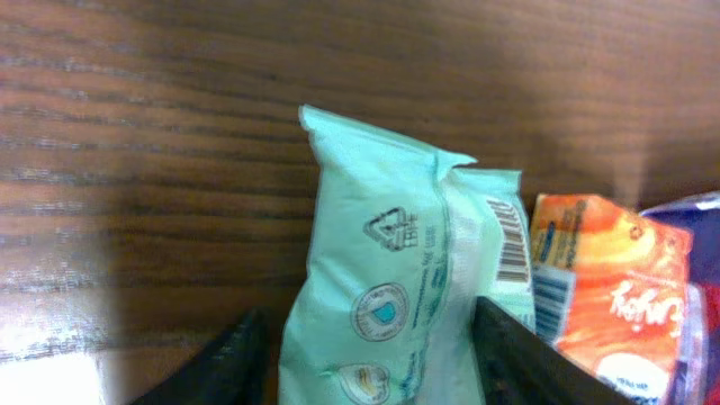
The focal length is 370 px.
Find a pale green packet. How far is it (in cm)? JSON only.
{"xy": [378, 320], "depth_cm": 7.8}
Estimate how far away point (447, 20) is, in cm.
11.9
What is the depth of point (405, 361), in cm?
8.1
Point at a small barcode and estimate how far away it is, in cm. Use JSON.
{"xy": [513, 271], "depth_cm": 9.9}
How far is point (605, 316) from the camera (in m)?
0.117
